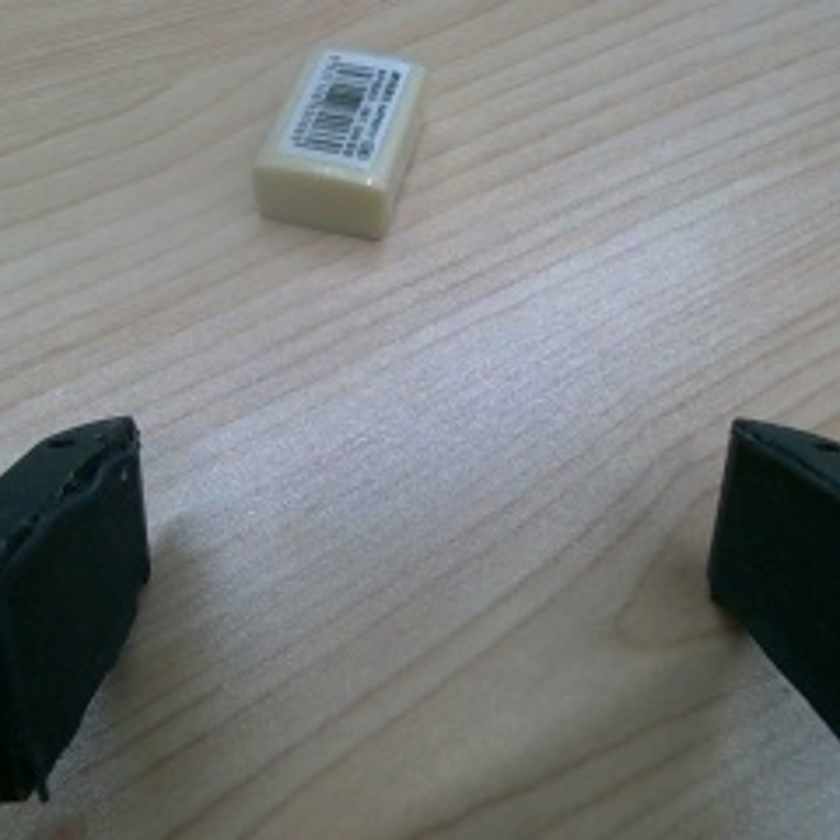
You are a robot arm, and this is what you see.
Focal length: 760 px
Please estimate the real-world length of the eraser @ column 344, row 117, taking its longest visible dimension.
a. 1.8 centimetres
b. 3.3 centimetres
b
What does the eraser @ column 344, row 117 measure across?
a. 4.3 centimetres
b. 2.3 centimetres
b
